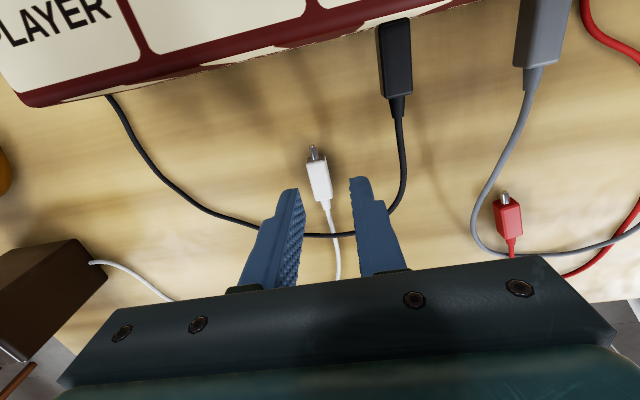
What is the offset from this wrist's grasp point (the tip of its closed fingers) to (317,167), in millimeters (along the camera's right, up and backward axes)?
(-6, 20, -20)

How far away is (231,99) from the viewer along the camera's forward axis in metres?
0.17

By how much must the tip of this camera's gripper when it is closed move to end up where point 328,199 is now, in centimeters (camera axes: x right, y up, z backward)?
(0.2, -0.1, -3.6)

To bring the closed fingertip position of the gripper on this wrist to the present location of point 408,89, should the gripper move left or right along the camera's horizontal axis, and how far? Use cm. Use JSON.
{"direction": "right", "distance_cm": 3.5}

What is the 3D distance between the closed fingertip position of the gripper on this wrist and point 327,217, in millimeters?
48

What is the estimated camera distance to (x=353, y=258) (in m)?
0.23

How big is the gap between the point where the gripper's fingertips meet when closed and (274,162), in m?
0.06

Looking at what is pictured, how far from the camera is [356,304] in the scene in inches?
2.30

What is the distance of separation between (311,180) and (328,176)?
1.2 cm

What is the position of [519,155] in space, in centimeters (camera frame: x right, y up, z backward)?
(13.4, 3.0, -17.7)

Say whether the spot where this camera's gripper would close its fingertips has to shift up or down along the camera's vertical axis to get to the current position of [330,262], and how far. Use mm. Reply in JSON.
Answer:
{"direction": "down", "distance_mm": 56}

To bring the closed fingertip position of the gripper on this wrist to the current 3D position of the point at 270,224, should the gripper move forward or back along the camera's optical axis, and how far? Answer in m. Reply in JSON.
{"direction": "back", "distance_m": 0.033}

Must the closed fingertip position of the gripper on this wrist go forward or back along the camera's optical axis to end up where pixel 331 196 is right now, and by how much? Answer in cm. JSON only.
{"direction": "forward", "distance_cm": 3.1}

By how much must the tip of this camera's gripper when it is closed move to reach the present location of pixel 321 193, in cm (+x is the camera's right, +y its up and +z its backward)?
(-0.3, 0.3, -2.9)

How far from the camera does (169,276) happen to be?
24.6 cm

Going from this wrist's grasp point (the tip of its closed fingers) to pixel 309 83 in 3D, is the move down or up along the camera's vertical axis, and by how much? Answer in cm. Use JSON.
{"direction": "up", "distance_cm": 6.9}

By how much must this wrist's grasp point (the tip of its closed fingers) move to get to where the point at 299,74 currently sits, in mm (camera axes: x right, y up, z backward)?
(-16, 74, -5)

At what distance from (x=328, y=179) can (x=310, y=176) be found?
0.040ft

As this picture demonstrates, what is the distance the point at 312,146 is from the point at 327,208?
0.155ft

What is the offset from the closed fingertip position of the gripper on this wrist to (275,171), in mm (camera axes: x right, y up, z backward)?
(-36, 19, -37)
